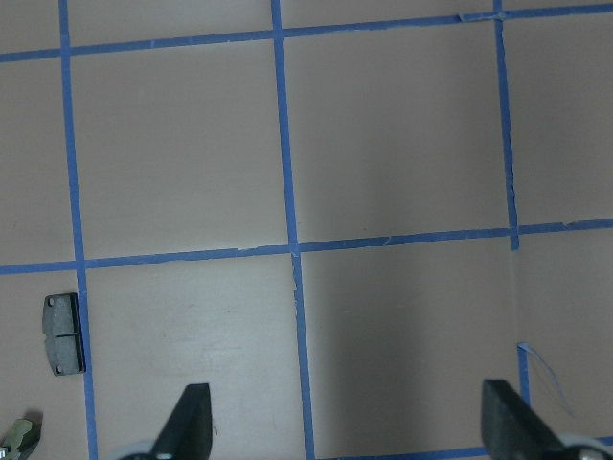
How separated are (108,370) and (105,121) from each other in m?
0.28

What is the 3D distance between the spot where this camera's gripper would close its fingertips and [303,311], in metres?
0.33

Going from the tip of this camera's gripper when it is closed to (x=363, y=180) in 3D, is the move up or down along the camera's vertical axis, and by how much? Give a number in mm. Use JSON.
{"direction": "up", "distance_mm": 114}

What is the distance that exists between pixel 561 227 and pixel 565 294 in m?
0.07

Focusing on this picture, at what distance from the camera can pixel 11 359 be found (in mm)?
494

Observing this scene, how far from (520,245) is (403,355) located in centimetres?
17.5

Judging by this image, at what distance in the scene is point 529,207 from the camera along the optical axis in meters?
0.49

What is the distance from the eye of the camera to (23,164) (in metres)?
0.50

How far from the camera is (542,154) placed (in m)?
0.49

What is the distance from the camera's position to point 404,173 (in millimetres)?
490

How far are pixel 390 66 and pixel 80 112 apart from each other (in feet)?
1.14

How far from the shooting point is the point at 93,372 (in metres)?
0.49

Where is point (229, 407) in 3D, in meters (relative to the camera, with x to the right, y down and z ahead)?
(-0.088, 0.194, 0.491)

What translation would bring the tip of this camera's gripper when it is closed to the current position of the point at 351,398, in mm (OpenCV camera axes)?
(35, 125, 328)

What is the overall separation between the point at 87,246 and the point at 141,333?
0.374ft

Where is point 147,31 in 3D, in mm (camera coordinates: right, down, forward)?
(-181, -224, 495)

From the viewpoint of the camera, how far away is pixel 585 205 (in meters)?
0.49

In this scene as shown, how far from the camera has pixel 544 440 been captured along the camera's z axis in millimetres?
110

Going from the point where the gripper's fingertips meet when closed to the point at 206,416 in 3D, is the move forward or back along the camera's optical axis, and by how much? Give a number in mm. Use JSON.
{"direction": "back", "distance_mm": 20}

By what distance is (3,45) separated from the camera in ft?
1.63

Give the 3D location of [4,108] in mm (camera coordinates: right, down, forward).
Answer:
(-342, -138, 496)

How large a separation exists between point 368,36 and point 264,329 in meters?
0.34
